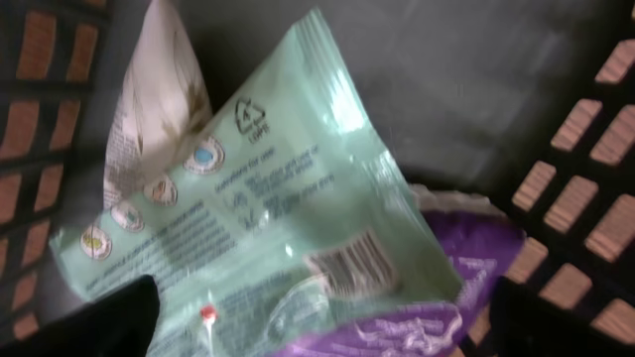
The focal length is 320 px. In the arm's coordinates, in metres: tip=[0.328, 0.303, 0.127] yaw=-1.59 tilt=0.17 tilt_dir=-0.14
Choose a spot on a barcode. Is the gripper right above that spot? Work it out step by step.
Barcode: pixel (355, 268)
Spot straight below the gripper: (315, 292)
Gap right in the image ≈ 0.011 m
Gap up in the image ≈ 0.011 m
Image right, in the arm's axes = (cos(yaw), sin(yaw)) = (cos(-1.59), sin(-1.59)) = (-0.019, -1.000)
Image up, in the arm's axes = (-sin(yaw), cos(yaw)) = (1.000, -0.019)
Move = gap right * image right + gap up * image up = 0.011 * (-0.019, -1.000) + 0.011 * (1.000, -0.019) = (0.011, -0.011) m
New position = tip + move = (0.328, 0.303) + (0.011, -0.011) = (0.339, 0.292) m
Distance to move = sqrt(0.011^2 + (-0.011)^2) = 0.016 m
Lined up (within 0.02 m)? 0.016 < 0.02, so yes
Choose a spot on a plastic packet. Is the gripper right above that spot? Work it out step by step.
Plastic packet: pixel (276, 233)
Spot straight below the gripper: (315, 292)
Gap right in the image ≈ -0.012 m
Gap up in the image ≈ 0.018 m
Image right, in the arm's axes = (cos(yaw), sin(yaw)) = (cos(-1.59), sin(-1.59)) = (-0.019, -1.000)
Image up, in the arm's axes = (-sin(yaw), cos(yaw)) = (1.000, -0.019)
Move = gap right * image right + gap up * image up = -0.012 * (-0.019, -1.000) + 0.018 * (1.000, -0.019) = (0.018, 0.012) m
New position = tip + move = (0.328, 0.303) + (0.018, 0.012) = (0.346, 0.315) m
Distance to move = sqrt(0.018^2 + 0.012^2) = 0.022 m
Lined up (within 0.02 m)? 0.022 >= 0.02, so no
